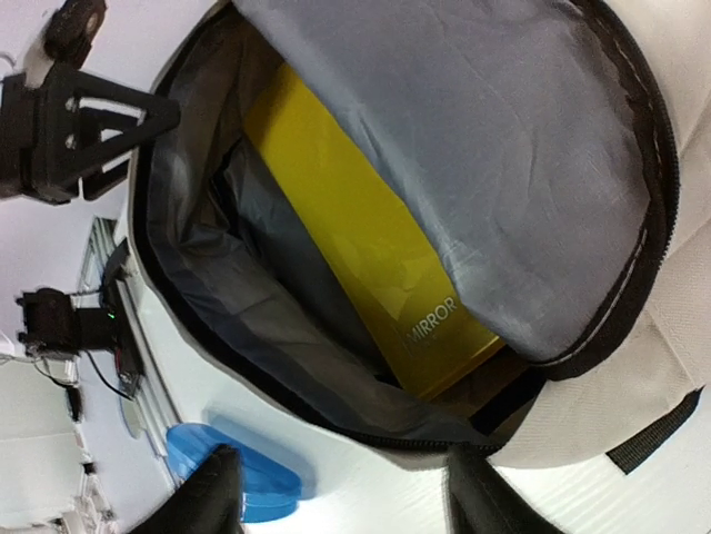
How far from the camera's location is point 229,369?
0.147 m

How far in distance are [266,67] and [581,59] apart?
0.696 feet

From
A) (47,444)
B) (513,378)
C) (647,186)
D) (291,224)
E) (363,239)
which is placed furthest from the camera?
(47,444)

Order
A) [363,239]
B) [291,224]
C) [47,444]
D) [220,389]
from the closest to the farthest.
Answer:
[363,239], [291,224], [220,389], [47,444]

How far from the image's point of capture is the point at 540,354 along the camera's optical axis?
102mm

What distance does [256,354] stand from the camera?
0.508ft

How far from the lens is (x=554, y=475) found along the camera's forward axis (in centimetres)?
15.8

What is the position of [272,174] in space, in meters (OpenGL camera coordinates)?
(-0.049, 0.061, -0.243)

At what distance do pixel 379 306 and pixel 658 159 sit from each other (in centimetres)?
14.0

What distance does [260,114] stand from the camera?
0.841ft

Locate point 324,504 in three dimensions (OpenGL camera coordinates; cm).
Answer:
(-1.7, -17.8, -25.0)

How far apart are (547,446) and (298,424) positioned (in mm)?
206

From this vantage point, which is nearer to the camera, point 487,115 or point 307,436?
point 487,115

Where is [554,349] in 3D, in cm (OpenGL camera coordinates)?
(6.0, -2.4, -9.9)

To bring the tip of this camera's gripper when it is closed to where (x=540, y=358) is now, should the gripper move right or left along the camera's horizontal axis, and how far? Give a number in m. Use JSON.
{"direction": "right", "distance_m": 0.055}

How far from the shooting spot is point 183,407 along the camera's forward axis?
1.251ft

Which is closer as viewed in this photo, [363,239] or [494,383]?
[494,383]

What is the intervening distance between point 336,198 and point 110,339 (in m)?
0.418

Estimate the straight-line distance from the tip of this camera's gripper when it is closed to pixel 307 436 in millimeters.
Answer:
189

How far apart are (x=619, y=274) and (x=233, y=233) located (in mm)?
210

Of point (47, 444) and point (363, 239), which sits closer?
point (363, 239)

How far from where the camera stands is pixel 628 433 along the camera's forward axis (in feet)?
0.371

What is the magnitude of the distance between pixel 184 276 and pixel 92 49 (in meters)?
0.410

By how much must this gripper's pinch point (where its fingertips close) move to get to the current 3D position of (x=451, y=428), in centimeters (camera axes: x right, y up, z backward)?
(3.3, -0.4, -2.6)

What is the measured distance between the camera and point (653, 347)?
112mm

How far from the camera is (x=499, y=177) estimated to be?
107 millimetres

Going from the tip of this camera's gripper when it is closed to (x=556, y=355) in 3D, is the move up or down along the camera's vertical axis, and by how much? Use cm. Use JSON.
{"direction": "up", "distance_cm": 2.6}
